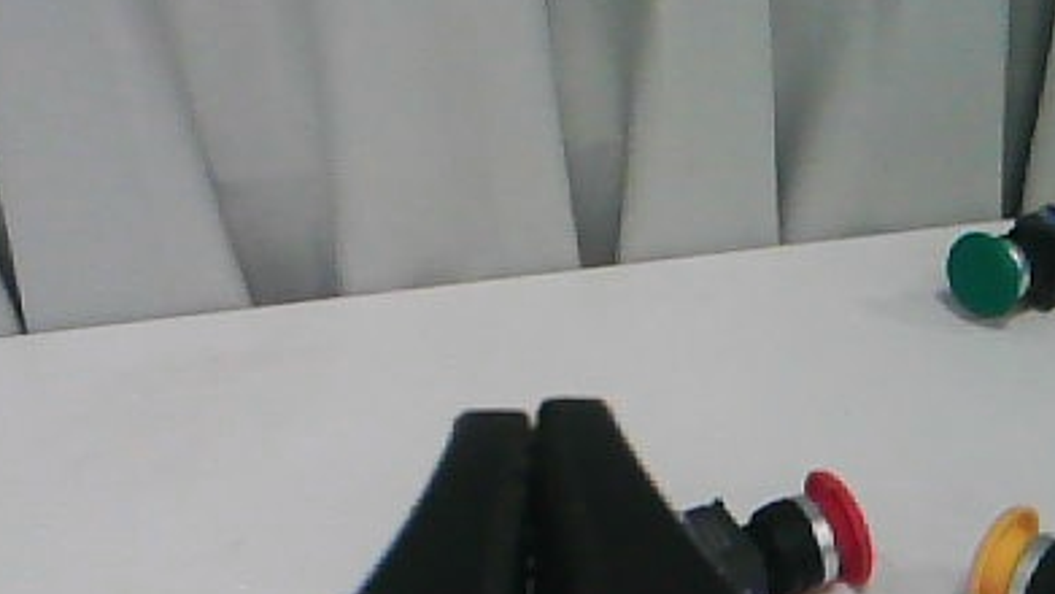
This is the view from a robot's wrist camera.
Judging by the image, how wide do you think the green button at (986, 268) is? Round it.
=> I'd estimate 3 centimeters.
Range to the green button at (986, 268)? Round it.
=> About 57 centimeters.
